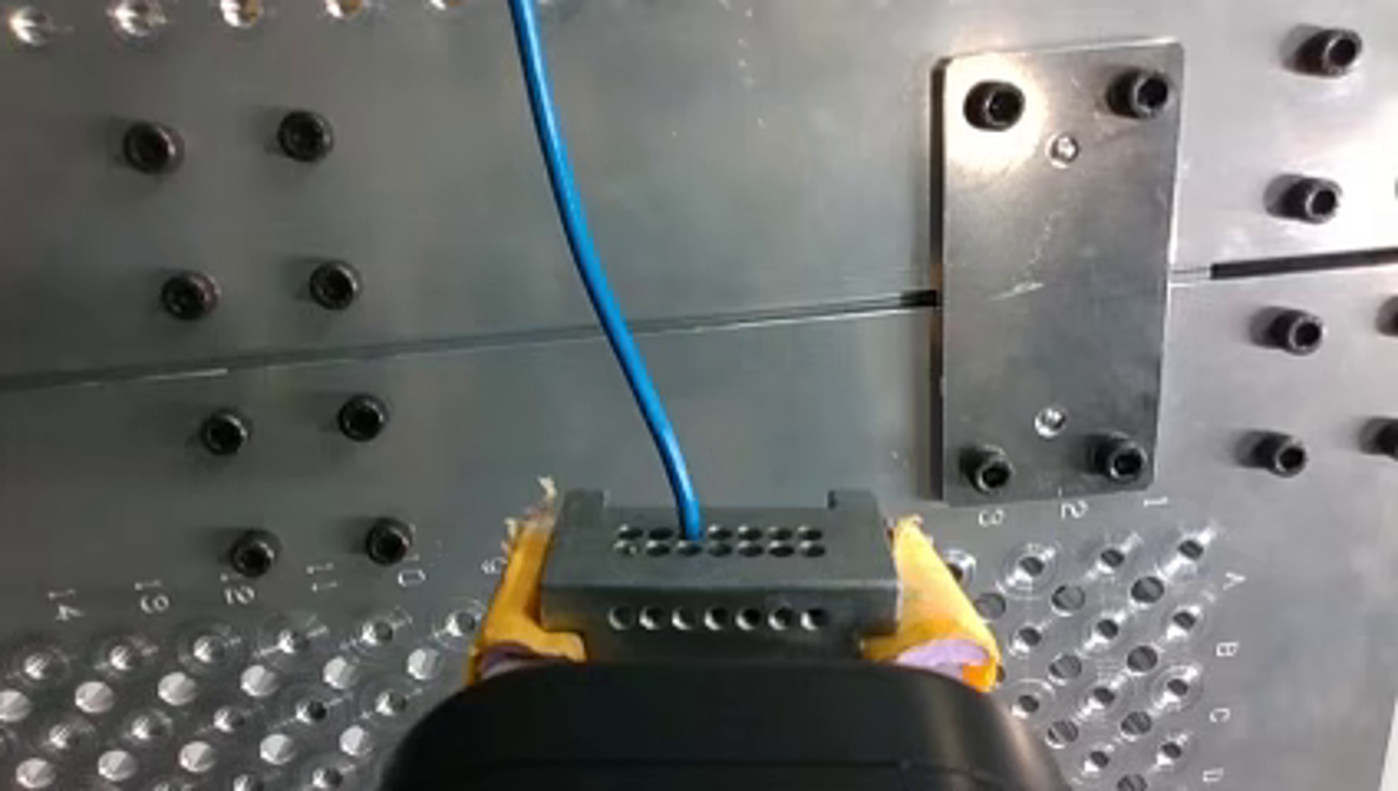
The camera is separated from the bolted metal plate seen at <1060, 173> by 21.1 centimeters.
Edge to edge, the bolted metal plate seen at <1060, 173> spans 4.9 centimeters.
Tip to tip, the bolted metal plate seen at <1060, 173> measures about 9.8 centimeters.
